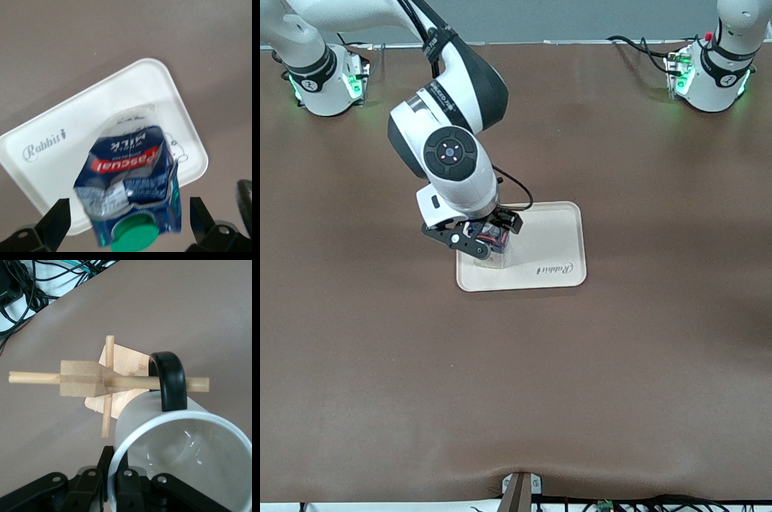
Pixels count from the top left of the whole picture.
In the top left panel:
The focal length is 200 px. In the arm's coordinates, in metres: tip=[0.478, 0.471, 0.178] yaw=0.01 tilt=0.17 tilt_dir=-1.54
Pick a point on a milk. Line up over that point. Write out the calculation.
Milk: pixel (132, 178)
Going straight down, the gripper lands at: (130, 200)
Gap right in the image ~ 0.003 m
Gap up in the image ~ 0.030 m
Image right, in the arm's axes = (cos(yaw), sin(yaw)) = (cos(0.01), sin(0.01)) = (1.000, 0.010)
Image up, in the arm's axes = (-sin(yaw), cos(yaw)) = (-0.010, 1.000)
Move = gap right * image right + gap up * image up = 0.003 * (1.000, 0.010) + 0.030 * (-0.010, 1.000) = (0.003, 0.030) m
Goal = tip + move = (0.478, 0.471) + (0.003, 0.030) = (0.481, 0.501) m
Length of the move = sqrt(0.003**2 + 0.030**2) = 0.030 m
Lined up before moving (within 0.02 m)? 0.030 >= 0.02, so no
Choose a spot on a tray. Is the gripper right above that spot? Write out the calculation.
Tray: pixel (37, 173)
Going straight down, the gripper lands at: (130, 200)
Gap right in the image ~ -0.165 m
Gap up in the image ~ -0.067 m (as if seen from straight overhead; perspective puts the point's pixel above the landing spot)
Image right, in the arm's axes = (cos(yaw), sin(yaw)) = (cos(0.01), sin(0.01)) = (1.000, 0.010)
Image up, in the arm's axes = (-sin(yaw), cos(yaw)) = (-0.010, 1.000)
Move = gap right * image right + gap up * image up = -0.165 * (1.000, 0.010) + (-0.067) * (-0.010, 1.000) = (-0.164, -0.069) m
Goal = tip + move = (0.478, 0.471) + (-0.164, -0.069) = (0.314, 0.402) m
Length of the move = sqrt((-0.164)**2 + (-0.069)**2) = 0.178 m
Lined up (within 0.02 m)? 0.178 >= 0.02, so no
